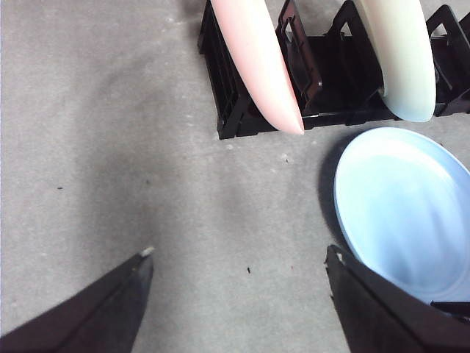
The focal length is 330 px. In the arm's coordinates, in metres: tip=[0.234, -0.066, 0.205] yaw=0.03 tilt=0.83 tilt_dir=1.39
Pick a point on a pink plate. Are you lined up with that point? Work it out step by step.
Pink plate: pixel (257, 59)
Going straight down, the gripper lands at: (193, 304)
Error right in the picture ≈ 0.024 m
Error up in the picture ≈ 0.152 m
Picture right, in the arm's axes = (cos(yaw), sin(yaw)) = (cos(0.03), sin(0.03)) = (1.000, 0.030)
Picture up, in the arm's axes = (-sin(yaw), cos(yaw)) = (-0.030, 1.000)
Move = error right × picture right + error up × picture up = 0.024 × (1.000, 0.030) + 0.152 × (-0.030, 1.000) = (0.019, 0.153) m
Target = tip + move = (0.234, -0.066) + (0.019, 0.153) = (0.253, 0.087) m
Distance to move = √(0.019² + 0.153²) = 0.154 m
Lined up (within 0.02 m)? 0.154 ≥ 0.02, so no
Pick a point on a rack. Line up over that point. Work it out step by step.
Rack: pixel (330, 81)
Going straight down, the gripper lands at: (193, 304)
Error right in the picture ≈ 0.142 m
Error up in the picture ≈ 0.242 m
Picture right, in the arm's axes = (cos(yaw), sin(yaw)) = (cos(0.03), sin(0.03)) = (1.000, 0.030)
Picture up, in the arm's axes = (-sin(yaw), cos(yaw)) = (-0.030, 1.000)
Move = error right × picture right + error up × picture up = 0.142 × (1.000, 0.030) + 0.242 × (-0.030, 1.000) = (0.135, 0.246) m
Target = tip + move = (0.234, -0.066) + (0.135, 0.246) = (0.369, 0.180) m
Distance to move = √(0.135² + 0.246²) = 0.281 m
Lined up already (within 0.02 m)? 0.281 ≥ 0.02, so no
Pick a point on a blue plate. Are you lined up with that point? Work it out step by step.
Blue plate: pixel (404, 207)
Going straight down, the gripper lands at: (193, 304)
Error right in the picture ≈ 0.231 m
Error up in the picture ≈ 0.107 m
Picture right, in the arm's axes = (cos(yaw), sin(yaw)) = (cos(0.03), sin(0.03)) = (1.000, 0.030)
Picture up, in the arm's axes = (-sin(yaw), cos(yaw)) = (-0.030, 1.000)
Move = error right × picture right + error up × picture up = 0.231 × (1.000, 0.030) + 0.107 × (-0.030, 1.000) = (0.228, 0.114) m
Target = tip + move = (0.234, -0.066) + (0.228, 0.114) = (0.462, 0.048) m
Distance to move = √(0.228² + 0.114²) = 0.255 m
Lined up (within 0.02 m)? 0.255 ≥ 0.02, so no
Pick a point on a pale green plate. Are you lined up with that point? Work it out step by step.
Pale green plate: pixel (400, 51)
Going straight down, the gripper lands at: (193, 304)
Error right in the picture ≈ 0.140 m
Error up in the picture ≈ 0.179 m
Picture right, in the arm's axes = (cos(yaw), sin(yaw)) = (cos(0.03), sin(0.03)) = (1.000, 0.030)
Picture up, in the arm's axes = (-sin(yaw), cos(yaw)) = (-0.030, 1.000)
Move = error right × picture right + error up × picture up = 0.140 × (1.000, 0.030) + 0.179 × (-0.030, 1.000) = (0.135, 0.183) m
Target = tip + move = (0.234, -0.066) + (0.135, 0.183) = (0.369, 0.117) m
Distance to move = √(0.135² + 0.183²) = 0.227 m
Lined up (within 0.02 m)? 0.227 ≥ 0.02, so no
